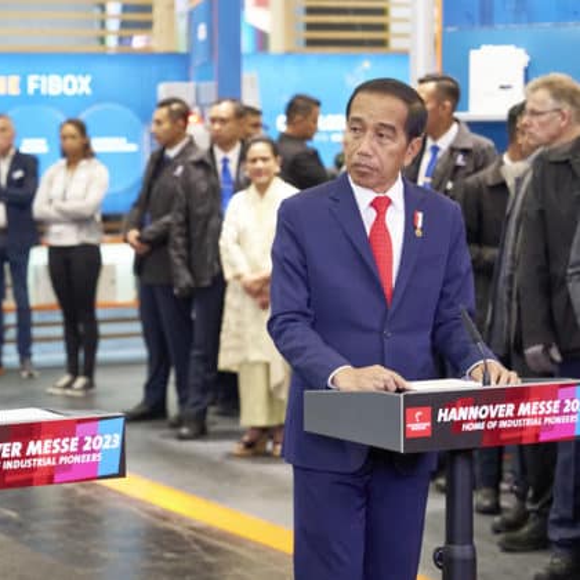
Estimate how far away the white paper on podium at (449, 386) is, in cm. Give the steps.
Edge pixels: (407, 386), (480, 383)
True span ≈ 15.4 cm
Span in the image = √((480 - 407)² + (386 - 383)²) = 73 px
Focal length ≈ 1530 px
Depth = focal length · true span / span in the image = 1530 · 15.4 / 73 = 322.8 cm
